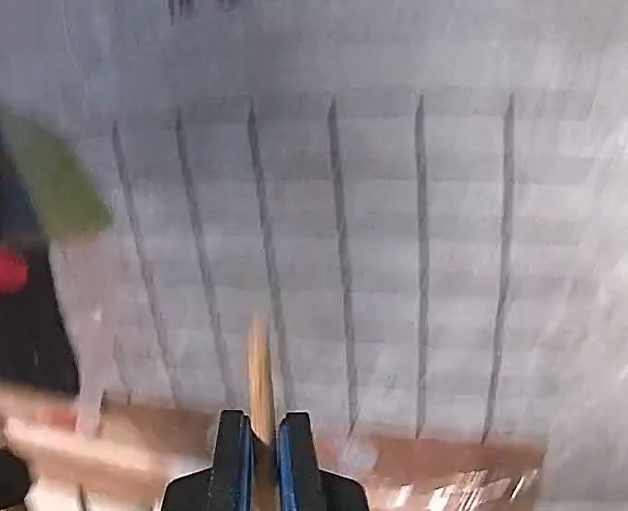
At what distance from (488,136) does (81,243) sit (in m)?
0.248

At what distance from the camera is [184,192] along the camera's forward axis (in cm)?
30.3

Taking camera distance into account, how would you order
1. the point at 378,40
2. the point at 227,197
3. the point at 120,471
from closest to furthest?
the point at 378,40, the point at 227,197, the point at 120,471

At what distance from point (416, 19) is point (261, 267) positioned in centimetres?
15.3

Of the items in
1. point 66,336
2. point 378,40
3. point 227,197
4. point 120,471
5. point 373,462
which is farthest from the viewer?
point 120,471

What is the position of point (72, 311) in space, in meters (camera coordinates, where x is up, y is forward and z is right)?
(-0.037, 0.367, -0.166)

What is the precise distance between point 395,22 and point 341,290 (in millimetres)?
140

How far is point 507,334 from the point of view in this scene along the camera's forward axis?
0.938 ft

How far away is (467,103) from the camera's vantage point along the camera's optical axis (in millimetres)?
244

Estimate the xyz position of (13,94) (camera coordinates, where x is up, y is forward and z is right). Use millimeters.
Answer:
(101, 305, -181)

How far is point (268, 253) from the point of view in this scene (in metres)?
0.305

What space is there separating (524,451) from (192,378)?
0.216 metres

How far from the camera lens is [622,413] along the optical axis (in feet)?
0.933

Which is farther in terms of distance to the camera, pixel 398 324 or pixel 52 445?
pixel 52 445

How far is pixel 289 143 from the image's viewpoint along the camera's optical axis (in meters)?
0.275

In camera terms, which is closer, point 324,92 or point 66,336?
point 324,92

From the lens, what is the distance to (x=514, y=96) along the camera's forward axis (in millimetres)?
237

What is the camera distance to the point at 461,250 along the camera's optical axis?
0.901 ft

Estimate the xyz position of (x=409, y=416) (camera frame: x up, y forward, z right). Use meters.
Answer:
(-0.094, 0.326, 0.058)

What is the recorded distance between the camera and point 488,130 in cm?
24.6

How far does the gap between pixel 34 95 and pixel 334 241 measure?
0.197 metres

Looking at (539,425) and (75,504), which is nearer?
(539,425)

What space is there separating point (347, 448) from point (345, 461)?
0.46 inches
